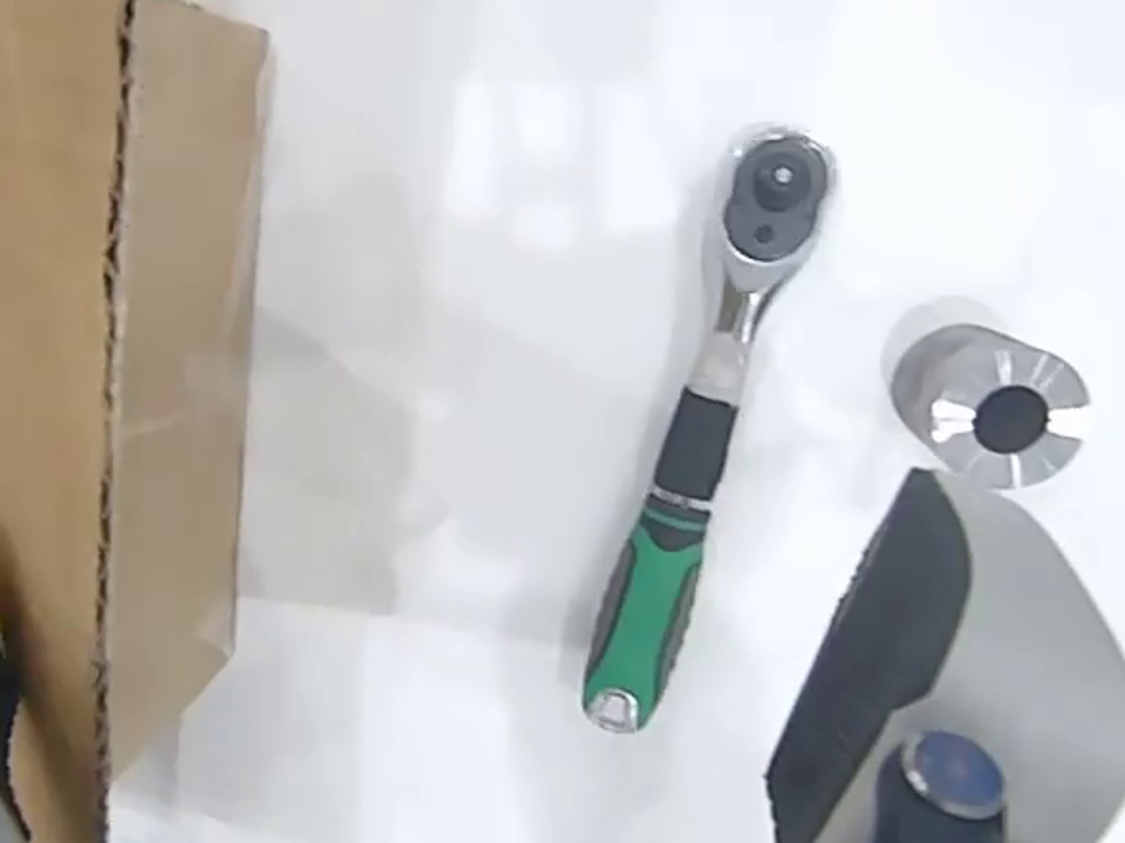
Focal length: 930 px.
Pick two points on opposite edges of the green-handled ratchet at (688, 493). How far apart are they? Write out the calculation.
True span: about 20.2 cm
Endpoints: (620, 731), (793, 131)
Apparent span = sqrt((793 - 620)^2 + (731 - 131)^2) = 624 px
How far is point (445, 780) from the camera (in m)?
0.36
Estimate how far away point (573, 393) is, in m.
0.32
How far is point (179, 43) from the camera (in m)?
0.25
